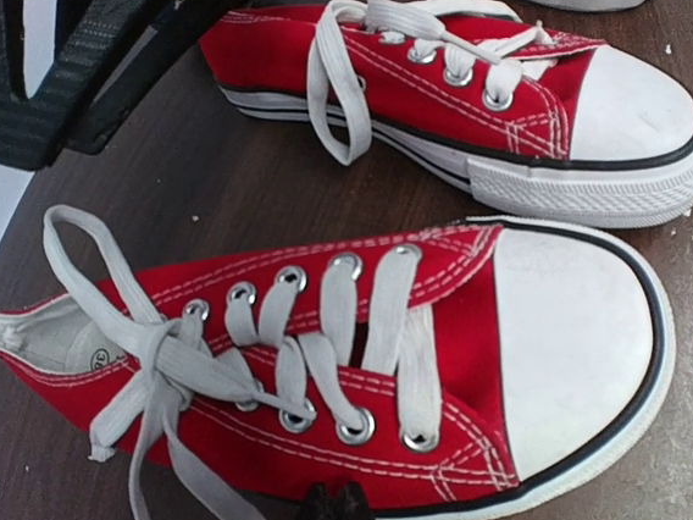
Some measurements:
Operator: If someone meant to list the white rubber toe cap at (x=576, y=326) and the shoe at (x=432, y=369) from left to right but mistakenly went right to left, which would they name first, the shoe at (x=432, y=369) or the white rubber toe cap at (x=576, y=326)?
Robot: the white rubber toe cap
Operator: If image x increased to the left instead, would the x of the white rubber toe cap at (x=576, y=326) minus the x of the shoe at (x=432, y=369) be negative or positive?
Robot: negative
